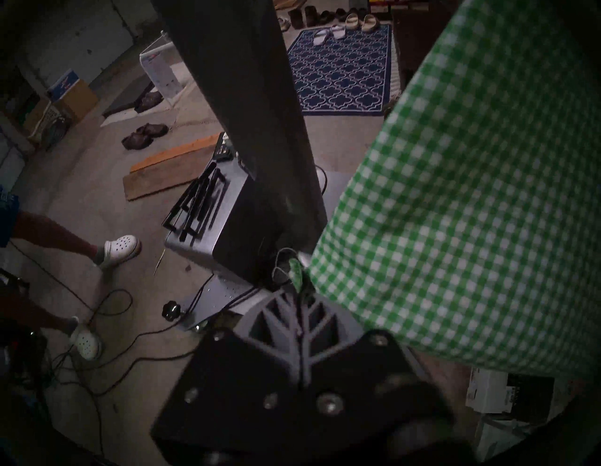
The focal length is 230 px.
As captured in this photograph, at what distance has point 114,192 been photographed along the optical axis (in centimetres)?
124.6

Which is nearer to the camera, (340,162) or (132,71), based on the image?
(340,162)

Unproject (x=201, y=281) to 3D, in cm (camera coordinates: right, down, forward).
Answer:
(-36.0, 20.1, 83.7)

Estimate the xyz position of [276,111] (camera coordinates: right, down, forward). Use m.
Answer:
(-0.027, -0.153, 0.291)

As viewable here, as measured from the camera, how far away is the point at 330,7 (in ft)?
6.51

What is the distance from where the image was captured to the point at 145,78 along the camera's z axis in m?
2.00

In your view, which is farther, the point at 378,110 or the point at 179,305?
the point at 378,110

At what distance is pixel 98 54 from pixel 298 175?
5.58 m

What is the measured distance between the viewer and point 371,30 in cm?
147.3

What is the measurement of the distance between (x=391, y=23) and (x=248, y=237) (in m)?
2.03

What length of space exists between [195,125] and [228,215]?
1.17 meters

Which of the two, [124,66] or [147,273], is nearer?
[147,273]

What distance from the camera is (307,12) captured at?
1.73 m

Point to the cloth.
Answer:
[471,195]

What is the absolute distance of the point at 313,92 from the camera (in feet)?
4.03

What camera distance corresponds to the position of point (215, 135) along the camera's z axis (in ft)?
3.59

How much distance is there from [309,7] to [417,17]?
106.1cm

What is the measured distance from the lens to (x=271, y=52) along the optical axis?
0.781ft
